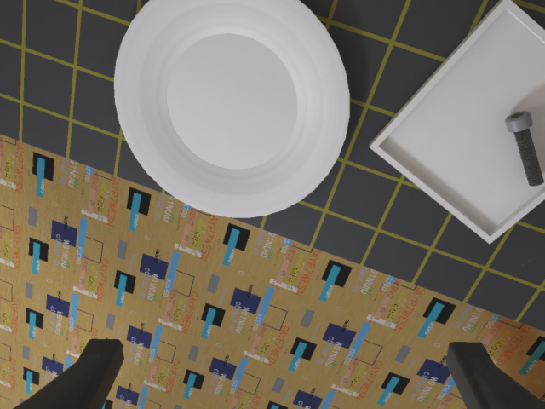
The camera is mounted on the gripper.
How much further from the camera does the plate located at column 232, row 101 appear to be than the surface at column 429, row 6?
Close to 2.3 in.

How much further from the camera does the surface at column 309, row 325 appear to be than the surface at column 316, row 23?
Close to 48.0 in.

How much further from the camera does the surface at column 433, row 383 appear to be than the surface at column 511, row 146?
Close to 47.0 in.

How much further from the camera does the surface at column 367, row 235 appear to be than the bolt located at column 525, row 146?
Close to 3.1 in.

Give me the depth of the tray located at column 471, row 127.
14.9 in from the camera.

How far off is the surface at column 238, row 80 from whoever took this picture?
It's 15.8 in away.

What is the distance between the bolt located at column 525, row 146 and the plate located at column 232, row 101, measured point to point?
About 9.9 in apart.

